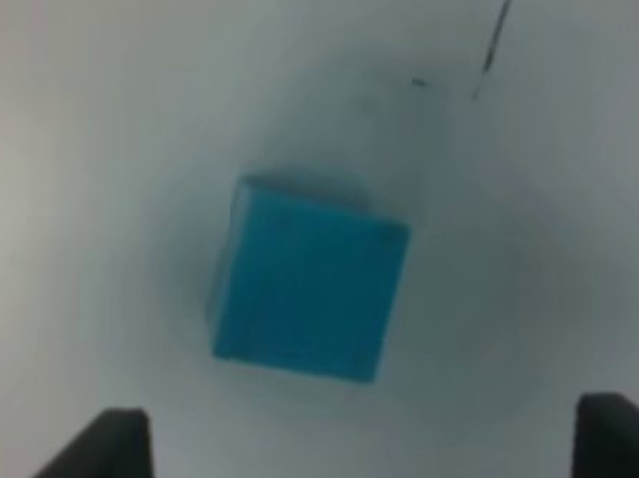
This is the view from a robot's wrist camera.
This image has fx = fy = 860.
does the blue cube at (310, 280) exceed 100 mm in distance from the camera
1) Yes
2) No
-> 1)
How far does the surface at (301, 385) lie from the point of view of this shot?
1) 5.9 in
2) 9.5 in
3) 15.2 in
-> 2)
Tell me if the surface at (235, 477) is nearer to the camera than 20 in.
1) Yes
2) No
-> 1)
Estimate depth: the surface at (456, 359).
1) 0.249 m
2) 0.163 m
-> 1)
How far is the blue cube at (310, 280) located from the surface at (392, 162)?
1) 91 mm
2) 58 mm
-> 2)
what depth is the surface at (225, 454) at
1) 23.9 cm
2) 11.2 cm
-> 1)
